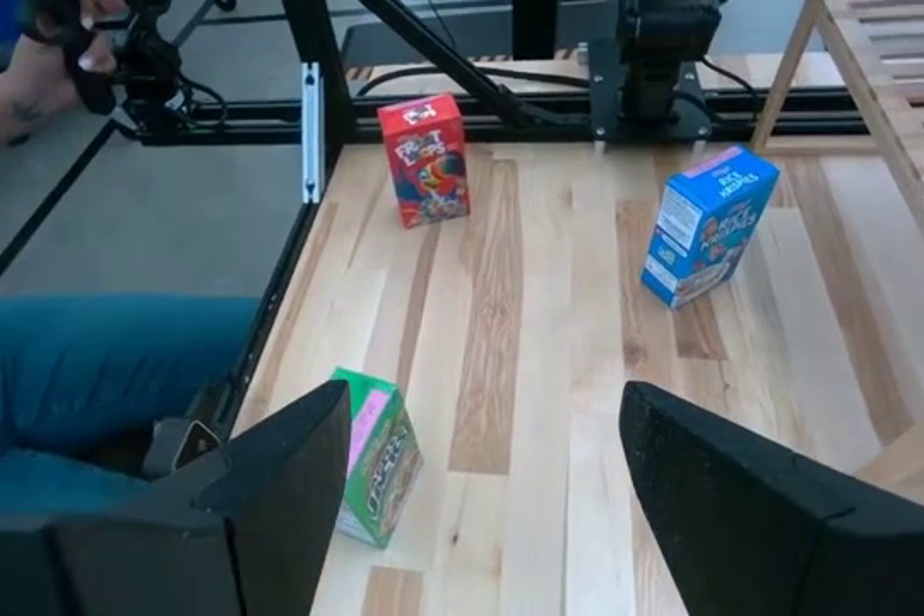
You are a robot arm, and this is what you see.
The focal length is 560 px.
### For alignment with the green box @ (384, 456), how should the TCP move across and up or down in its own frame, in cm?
left 4.3 centimetres and down 15.1 centimetres

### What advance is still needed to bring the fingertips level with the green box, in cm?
20.0 centimetres

